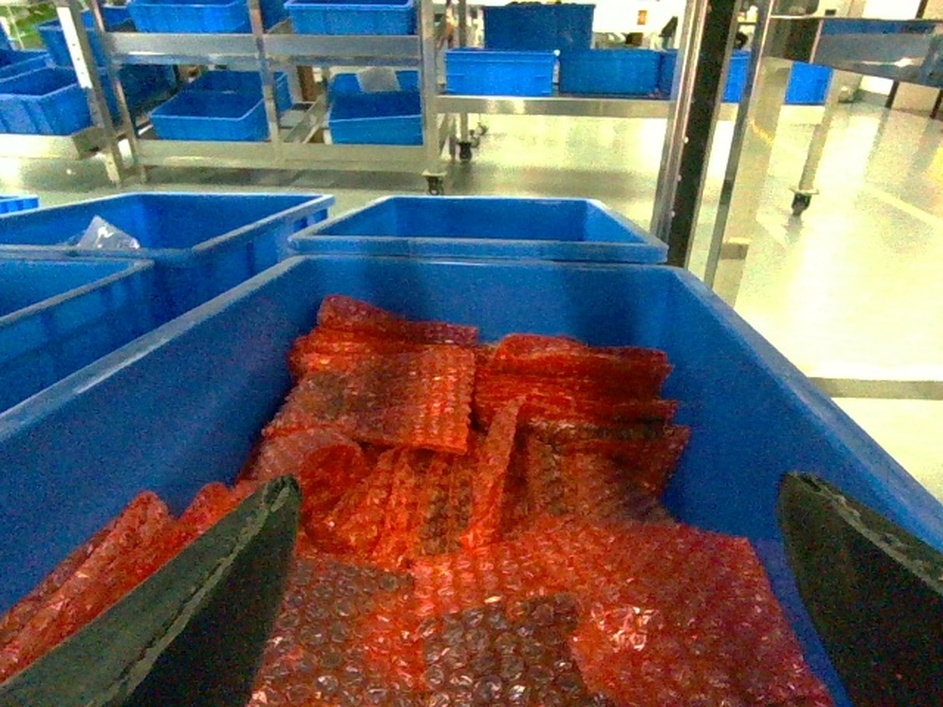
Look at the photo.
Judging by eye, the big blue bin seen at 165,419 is 12.6 in from the camera.
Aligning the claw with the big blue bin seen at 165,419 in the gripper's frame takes 7.2 in left and 4.6 in down.
